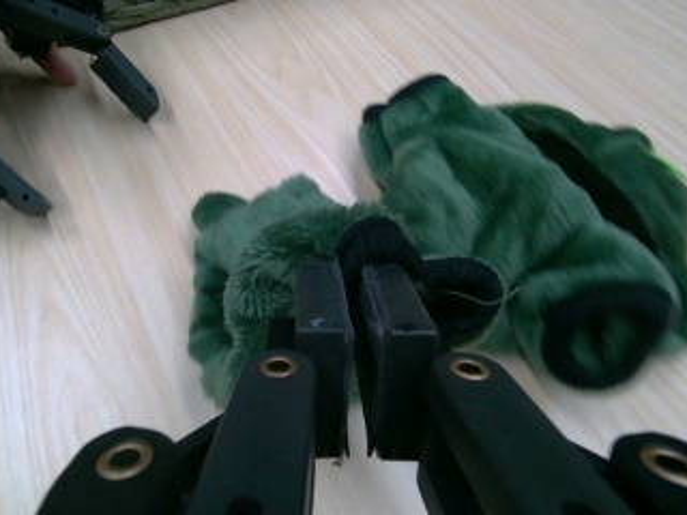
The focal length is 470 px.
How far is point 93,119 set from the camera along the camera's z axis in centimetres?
26.5

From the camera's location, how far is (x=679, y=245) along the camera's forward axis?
0.216 metres

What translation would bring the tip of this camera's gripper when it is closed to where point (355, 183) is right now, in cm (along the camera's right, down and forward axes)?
(0.8, -4.7, 14.4)

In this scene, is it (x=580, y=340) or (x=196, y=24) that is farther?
(x=196, y=24)

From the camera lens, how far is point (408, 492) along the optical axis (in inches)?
7.08

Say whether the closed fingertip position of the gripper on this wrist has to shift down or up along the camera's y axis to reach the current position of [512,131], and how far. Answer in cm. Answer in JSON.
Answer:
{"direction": "up", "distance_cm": 6.4}

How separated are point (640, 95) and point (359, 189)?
0.676 ft

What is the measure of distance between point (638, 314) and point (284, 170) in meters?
0.173

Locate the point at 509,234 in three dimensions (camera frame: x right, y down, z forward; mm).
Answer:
(67, -9, 196)

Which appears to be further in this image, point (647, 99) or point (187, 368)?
point (647, 99)

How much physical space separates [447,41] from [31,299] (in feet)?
0.998

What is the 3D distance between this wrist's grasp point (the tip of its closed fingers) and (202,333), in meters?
0.092

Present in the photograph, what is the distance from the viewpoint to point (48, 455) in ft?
0.558

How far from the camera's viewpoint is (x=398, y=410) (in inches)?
3.00

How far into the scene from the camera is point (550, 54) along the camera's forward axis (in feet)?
1.097

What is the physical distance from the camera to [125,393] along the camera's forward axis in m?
0.186

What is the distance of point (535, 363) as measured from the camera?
0.203m

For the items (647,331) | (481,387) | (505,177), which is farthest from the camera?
(505,177)

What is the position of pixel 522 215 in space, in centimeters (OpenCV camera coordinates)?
(7.1, -1.7, 19.5)

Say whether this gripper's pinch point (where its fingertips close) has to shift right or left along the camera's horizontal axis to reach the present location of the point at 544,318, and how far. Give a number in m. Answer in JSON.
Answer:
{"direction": "right", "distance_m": 0.078}

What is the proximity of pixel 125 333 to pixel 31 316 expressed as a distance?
45mm

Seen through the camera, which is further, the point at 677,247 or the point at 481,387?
the point at 677,247

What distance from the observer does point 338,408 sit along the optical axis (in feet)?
0.249

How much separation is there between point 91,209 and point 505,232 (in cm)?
20.1

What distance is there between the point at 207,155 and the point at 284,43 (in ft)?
0.367

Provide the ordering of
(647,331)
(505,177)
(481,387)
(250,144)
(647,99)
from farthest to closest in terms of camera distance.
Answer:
(647,99)
(250,144)
(505,177)
(647,331)
(481,387)

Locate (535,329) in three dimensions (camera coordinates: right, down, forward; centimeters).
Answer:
(7.5, 2.8, 19.1)
